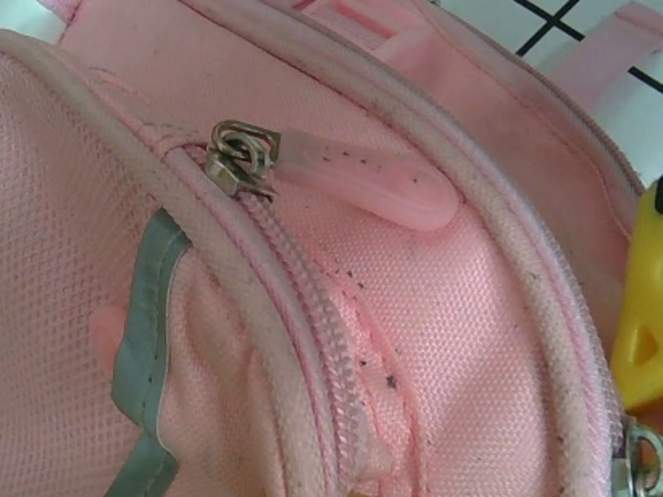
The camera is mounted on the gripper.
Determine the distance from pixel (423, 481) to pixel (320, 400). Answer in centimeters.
approx. 2.9 centimeters

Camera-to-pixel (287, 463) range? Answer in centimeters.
approx. 7.8 centimeters

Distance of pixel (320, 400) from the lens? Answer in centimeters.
approx. 8.2 centimeters

